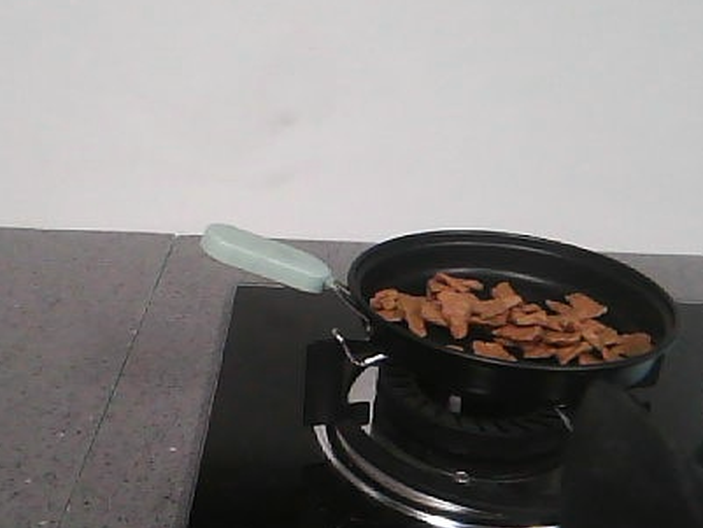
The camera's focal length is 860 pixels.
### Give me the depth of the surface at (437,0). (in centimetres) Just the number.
64.8

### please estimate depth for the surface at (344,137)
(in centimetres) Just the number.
69.0

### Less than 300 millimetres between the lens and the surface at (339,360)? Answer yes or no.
no

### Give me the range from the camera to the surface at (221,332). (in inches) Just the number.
22.6

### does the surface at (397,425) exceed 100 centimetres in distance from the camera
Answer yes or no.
no

